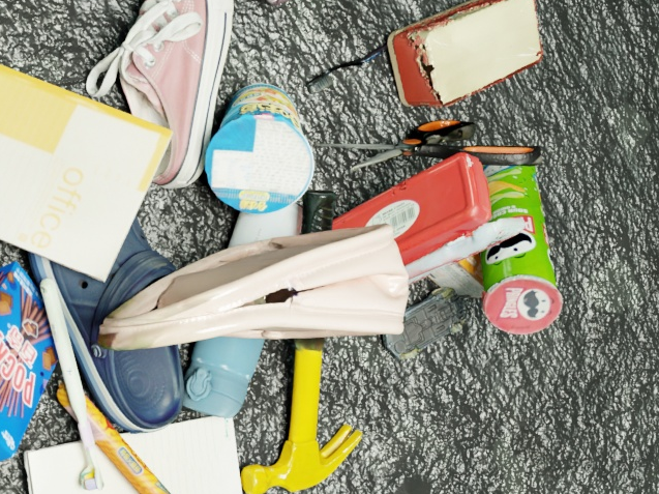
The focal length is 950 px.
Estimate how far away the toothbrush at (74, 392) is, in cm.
81.2
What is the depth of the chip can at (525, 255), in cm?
97.6
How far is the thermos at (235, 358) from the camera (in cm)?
90.9
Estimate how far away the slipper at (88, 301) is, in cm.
83.1
